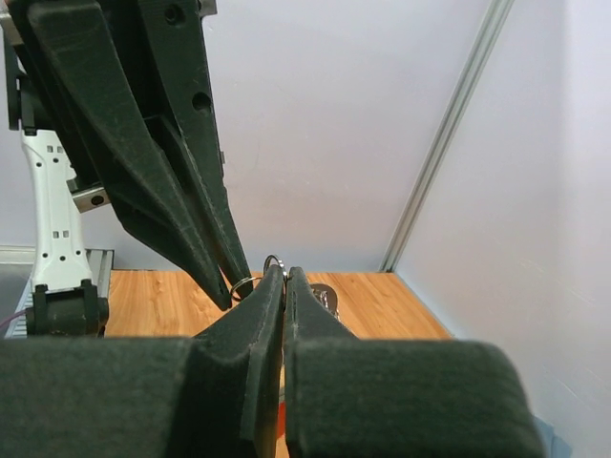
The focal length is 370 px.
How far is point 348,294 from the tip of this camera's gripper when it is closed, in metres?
0.76

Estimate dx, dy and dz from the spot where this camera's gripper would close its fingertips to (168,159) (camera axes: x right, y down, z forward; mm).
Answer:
(-49, -47, 4)

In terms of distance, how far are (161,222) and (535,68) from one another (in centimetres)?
83.7

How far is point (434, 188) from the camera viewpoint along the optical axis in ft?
3.13

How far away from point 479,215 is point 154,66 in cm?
82.3

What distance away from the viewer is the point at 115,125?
0.14 m

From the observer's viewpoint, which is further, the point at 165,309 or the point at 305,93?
the point at 305,93

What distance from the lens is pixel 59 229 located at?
44.6 cm

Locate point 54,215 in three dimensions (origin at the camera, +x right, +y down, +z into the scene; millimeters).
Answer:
(-299, -14, 444)

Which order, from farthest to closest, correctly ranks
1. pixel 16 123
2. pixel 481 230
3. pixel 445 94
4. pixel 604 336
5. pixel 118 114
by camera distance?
pixel 445 94 > pixel 481 230 > pixel 604 336 > pixel 16 123 > pixel 118 114

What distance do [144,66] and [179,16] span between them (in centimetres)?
2.3

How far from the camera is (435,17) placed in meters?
0.78

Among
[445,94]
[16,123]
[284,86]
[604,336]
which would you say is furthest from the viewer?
[445,94]

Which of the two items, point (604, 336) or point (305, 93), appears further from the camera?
point (305, 93)

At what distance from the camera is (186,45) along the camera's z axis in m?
0.14

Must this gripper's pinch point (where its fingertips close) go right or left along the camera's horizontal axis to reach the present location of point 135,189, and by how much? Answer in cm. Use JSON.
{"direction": "left", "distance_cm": 6.7}

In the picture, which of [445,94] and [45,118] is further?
[445,94]

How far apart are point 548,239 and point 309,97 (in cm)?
54.0

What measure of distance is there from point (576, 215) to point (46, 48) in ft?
2.55

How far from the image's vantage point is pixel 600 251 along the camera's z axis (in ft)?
2.01

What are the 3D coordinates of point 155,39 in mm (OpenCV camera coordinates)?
(-54, -69, 136)

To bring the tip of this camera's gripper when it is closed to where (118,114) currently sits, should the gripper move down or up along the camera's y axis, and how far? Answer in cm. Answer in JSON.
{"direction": "up", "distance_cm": 6.0}

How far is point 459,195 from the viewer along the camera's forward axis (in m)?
0.88

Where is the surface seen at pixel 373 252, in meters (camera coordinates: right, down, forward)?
(0.202, 0.073, 1.055)

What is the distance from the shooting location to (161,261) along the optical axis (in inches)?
32.96

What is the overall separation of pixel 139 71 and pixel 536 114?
0.80m

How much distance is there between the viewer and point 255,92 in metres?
0.73
